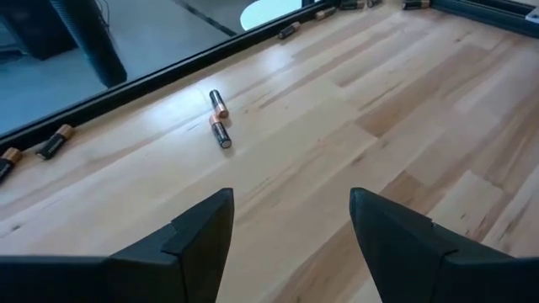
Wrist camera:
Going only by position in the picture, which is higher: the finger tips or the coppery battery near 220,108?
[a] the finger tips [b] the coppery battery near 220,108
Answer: b
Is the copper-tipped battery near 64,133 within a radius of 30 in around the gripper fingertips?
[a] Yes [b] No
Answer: a
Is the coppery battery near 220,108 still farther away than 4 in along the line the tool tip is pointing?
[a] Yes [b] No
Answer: a
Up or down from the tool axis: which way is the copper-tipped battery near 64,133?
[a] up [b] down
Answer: b
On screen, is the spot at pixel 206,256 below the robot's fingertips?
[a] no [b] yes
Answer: b
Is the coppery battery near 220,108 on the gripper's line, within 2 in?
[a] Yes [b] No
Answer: b
